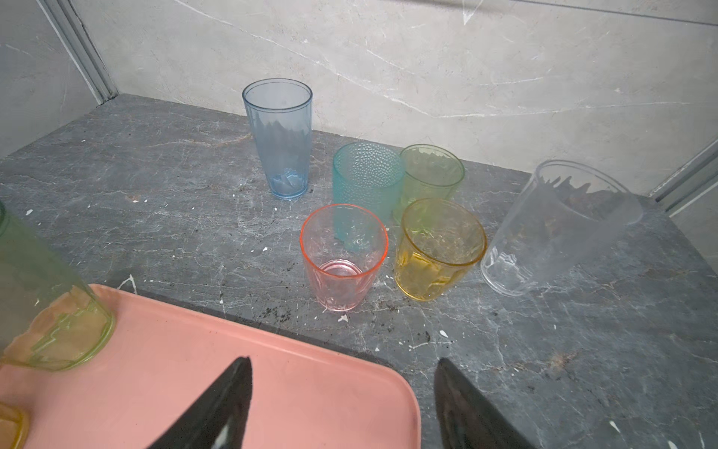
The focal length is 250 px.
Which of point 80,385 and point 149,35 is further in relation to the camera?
point 149,35

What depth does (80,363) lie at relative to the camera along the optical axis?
23.3 centimetres

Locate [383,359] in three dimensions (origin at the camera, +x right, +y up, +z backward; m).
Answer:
(0.042, -0.129, -0.258)

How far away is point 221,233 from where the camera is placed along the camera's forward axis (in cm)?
34.4

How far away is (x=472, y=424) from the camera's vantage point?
66mm

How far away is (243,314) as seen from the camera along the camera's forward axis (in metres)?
0.277

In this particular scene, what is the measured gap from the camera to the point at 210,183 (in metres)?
0.405

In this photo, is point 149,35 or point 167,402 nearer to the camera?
point 167,402

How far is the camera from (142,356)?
9.53 inches

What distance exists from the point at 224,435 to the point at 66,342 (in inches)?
9.68

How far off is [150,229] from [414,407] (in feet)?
1.224

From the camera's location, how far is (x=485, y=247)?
0.783ft

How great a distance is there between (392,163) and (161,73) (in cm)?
57.7

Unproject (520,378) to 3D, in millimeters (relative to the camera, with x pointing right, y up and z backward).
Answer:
(181, -145, -254)

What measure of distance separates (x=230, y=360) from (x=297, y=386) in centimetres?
7.0

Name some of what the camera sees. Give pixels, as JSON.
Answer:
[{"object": "tall yellow-green glass", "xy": [51, 311]}]

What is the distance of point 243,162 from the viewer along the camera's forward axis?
17.41 inches

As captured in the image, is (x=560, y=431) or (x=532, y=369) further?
(x=532, y=369)
